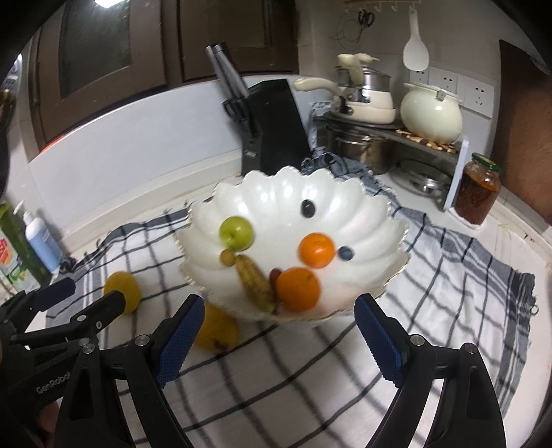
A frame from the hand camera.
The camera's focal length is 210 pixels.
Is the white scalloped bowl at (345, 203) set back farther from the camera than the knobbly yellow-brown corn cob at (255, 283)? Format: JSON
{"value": true}
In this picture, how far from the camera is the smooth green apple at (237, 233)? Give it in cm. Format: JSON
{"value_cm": 27.6}
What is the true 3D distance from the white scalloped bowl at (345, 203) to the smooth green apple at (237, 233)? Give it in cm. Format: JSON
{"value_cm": 17.9}
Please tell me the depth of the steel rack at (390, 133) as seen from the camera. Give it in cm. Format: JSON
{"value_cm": 38.8}
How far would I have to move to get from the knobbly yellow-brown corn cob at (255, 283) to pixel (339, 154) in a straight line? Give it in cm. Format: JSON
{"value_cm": 41.6}
